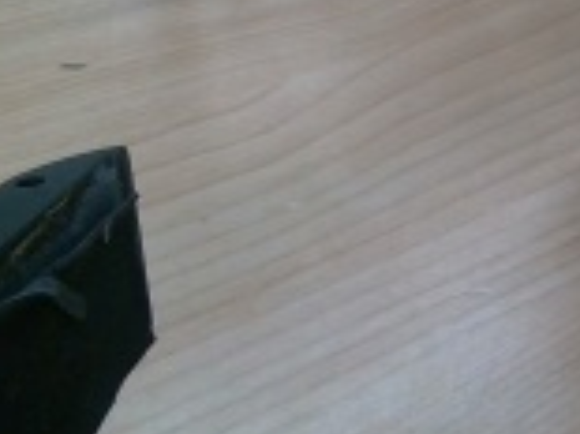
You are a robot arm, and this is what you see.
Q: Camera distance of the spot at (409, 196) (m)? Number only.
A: 0.184
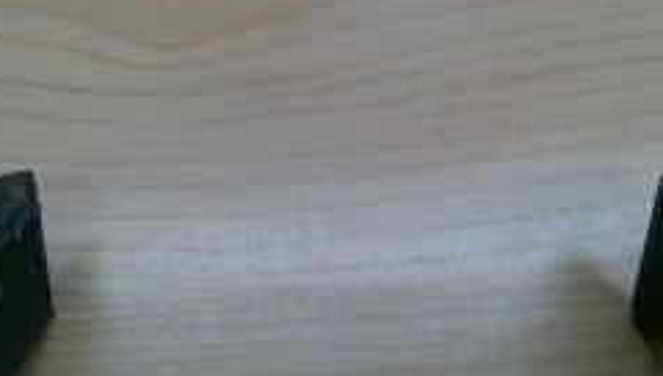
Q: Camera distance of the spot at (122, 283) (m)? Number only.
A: 0.100
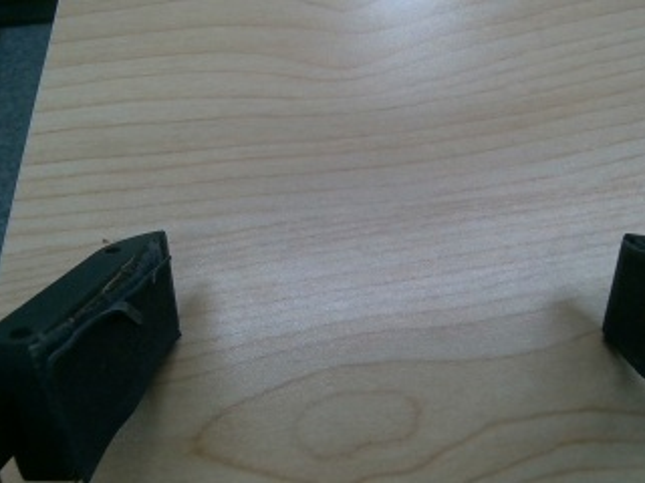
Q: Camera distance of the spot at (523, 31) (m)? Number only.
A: 0.135
